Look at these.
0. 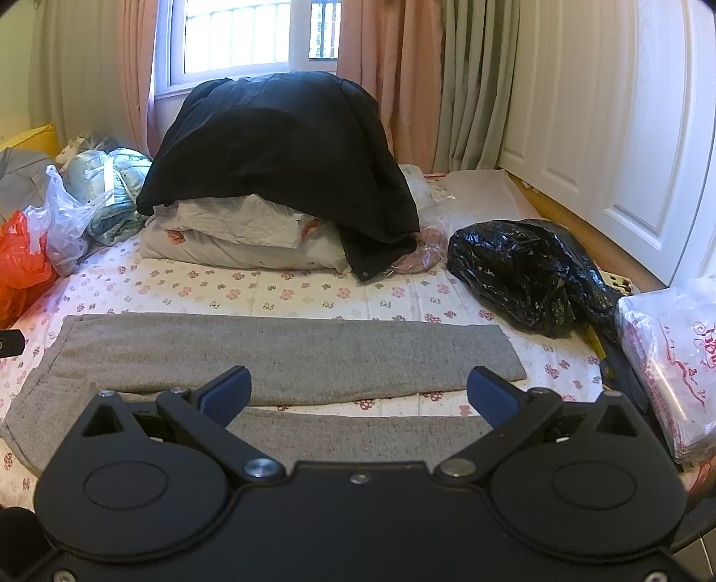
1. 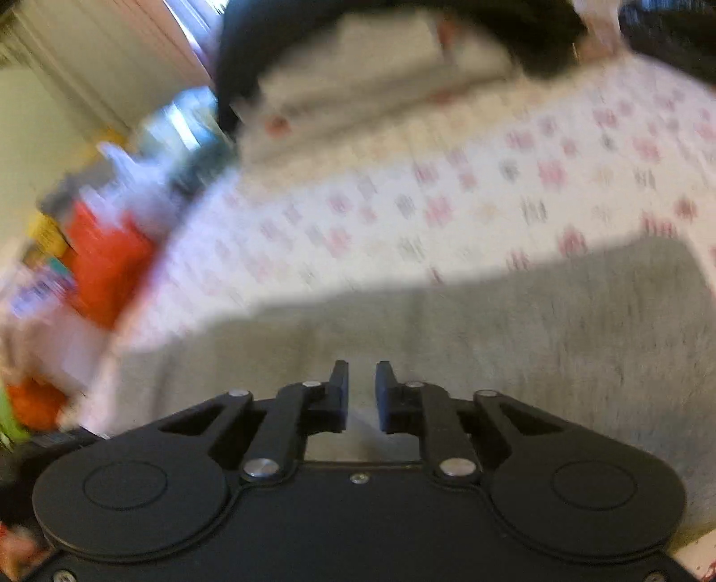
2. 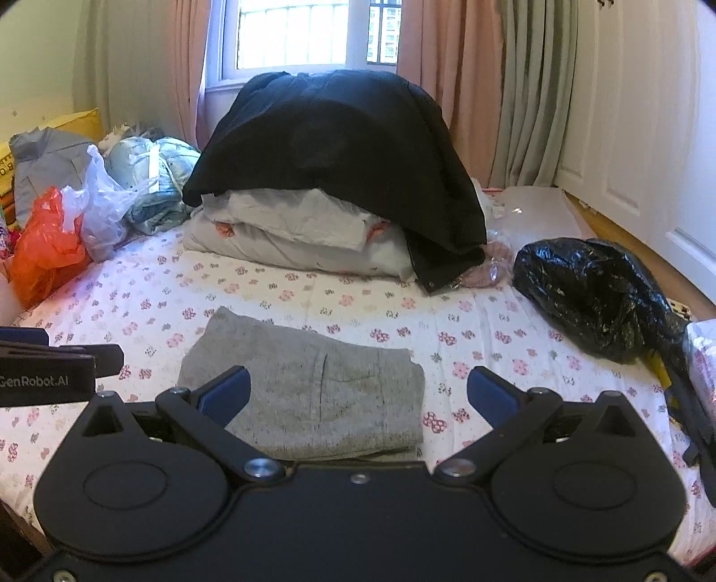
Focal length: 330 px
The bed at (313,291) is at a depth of 61.5cm.
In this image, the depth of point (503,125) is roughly 111.3cm.
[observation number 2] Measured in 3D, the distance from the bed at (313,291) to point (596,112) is 114.7cm.
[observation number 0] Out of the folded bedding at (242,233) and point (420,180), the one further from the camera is point (420,180).
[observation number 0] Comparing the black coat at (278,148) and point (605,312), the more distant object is the black coat at (278,148).
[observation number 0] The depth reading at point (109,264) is 70.2cm.
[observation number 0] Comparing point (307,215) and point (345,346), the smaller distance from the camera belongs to point (345,346).
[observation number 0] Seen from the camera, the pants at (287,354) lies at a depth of 50.2cm.
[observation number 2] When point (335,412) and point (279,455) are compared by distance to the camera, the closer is point (279,455).
